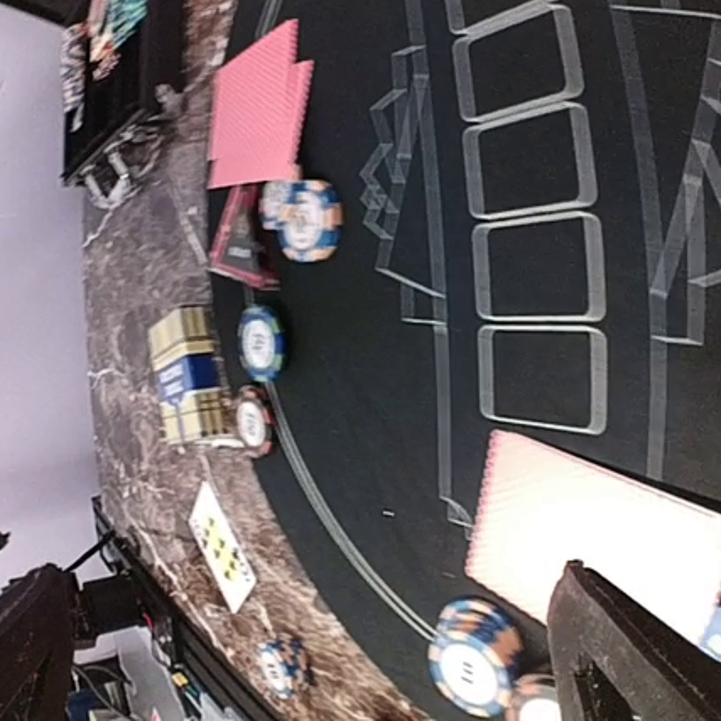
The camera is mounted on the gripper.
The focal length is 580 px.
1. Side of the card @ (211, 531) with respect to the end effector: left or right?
Measured against the claw, the card @ (211, 531) lies left.
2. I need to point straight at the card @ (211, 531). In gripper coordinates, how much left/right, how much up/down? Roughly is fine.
The alignment correction needed for the card @ (211, 531) in the tool frame is 8 centimeters left and 24 centimeters down.
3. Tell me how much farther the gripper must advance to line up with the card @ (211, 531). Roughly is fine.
Ignoring sideways offset, the card @ (211, 531) is ahead of the fingertips along the tool axis by 24 centimeters.
